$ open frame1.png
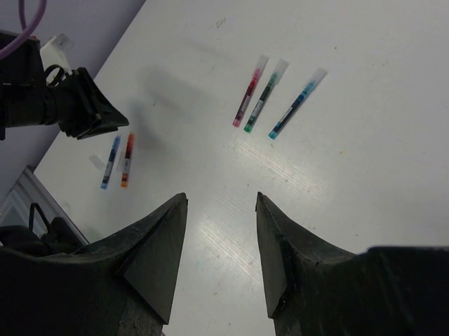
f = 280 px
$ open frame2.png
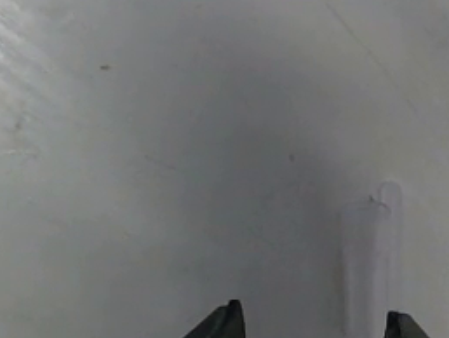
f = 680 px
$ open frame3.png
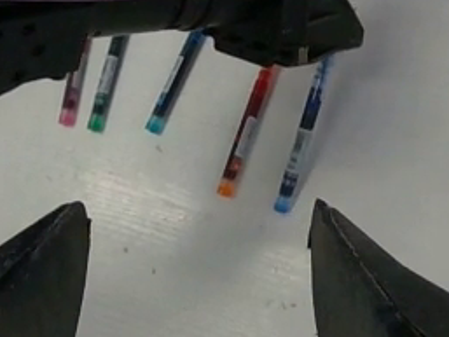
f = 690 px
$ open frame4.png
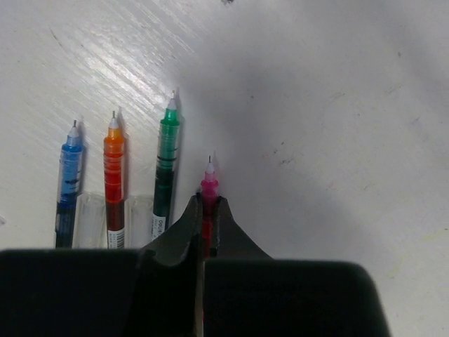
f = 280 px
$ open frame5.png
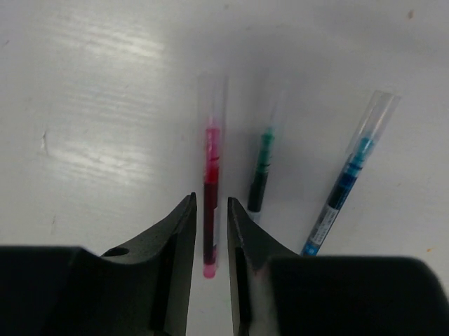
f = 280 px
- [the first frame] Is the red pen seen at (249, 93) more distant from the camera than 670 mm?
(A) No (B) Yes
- (A)
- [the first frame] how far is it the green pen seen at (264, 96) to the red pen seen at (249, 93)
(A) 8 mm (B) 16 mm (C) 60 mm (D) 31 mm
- (D)
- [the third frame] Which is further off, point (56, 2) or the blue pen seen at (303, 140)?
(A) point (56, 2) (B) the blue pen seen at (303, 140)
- (B)
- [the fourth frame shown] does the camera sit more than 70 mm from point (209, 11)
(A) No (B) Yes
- (B)
